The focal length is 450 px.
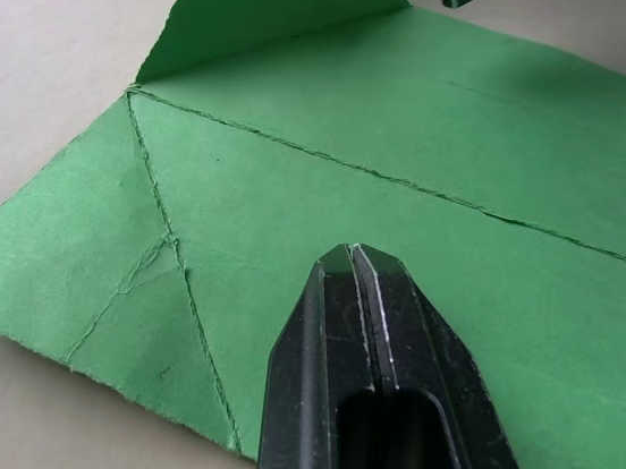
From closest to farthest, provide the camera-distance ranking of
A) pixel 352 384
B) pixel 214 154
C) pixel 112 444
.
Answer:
pixel 352 384 → pixel 112 444 → pixel 214 154

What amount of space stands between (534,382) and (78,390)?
9.6 centimetres

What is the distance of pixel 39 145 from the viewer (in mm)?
132

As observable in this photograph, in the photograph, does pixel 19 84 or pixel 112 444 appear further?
pixel 19 84

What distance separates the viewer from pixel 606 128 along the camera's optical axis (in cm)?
12.9

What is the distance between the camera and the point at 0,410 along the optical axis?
3.65 inches

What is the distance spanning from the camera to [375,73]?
141mm

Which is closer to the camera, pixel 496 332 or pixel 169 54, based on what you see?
pixel 496 332

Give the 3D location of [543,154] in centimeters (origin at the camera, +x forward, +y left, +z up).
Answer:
(12.3, -6.5, 2.2)

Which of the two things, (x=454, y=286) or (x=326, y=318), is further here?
(x=454, y=286)

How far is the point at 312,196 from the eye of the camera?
0.378 feet

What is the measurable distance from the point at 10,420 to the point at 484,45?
16.7 cm

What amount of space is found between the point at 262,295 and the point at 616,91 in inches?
4.98

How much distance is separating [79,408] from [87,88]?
0.101 meters

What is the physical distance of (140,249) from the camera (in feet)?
0.333

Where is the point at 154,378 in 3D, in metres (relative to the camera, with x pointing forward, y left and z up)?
(0.085, 0.030, -0.027)

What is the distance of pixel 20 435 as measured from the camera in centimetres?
9.0

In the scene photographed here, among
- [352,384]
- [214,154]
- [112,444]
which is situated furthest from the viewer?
[214,154]

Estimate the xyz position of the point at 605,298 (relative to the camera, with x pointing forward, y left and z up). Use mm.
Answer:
(101, -67, -15)

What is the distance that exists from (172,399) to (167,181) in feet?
0.179

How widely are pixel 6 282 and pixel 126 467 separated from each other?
46mm

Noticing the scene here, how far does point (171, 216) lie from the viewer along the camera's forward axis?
10.8cm

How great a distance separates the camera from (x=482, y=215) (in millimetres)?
113
